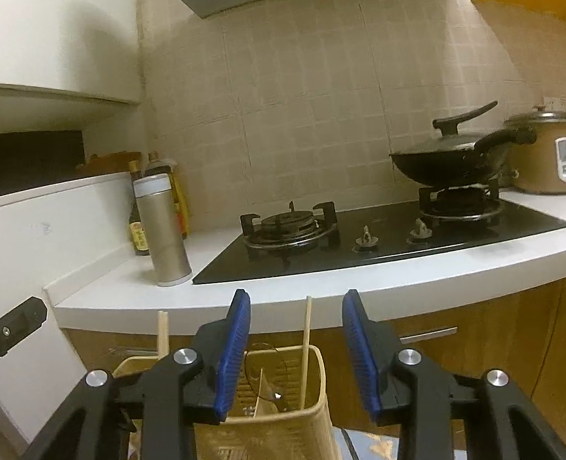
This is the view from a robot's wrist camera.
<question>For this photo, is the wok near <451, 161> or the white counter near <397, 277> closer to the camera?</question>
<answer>Pretty sure it's the white counter.</answer>
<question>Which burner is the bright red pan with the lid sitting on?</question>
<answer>The lidded pan is black, not red, and it's on the right burner.</answer>
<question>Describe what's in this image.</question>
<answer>A kitchen counter with a two-burner gas hob, a lidded pan and a large pot at the right, a flask and bottles at the left, and a beige plastic container behind black and blue gripper fingers in the foreground.</answer>
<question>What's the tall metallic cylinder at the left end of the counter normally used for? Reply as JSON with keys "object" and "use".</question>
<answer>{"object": "flask", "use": "holding drinks and keeping them hot or cold"}</answer>
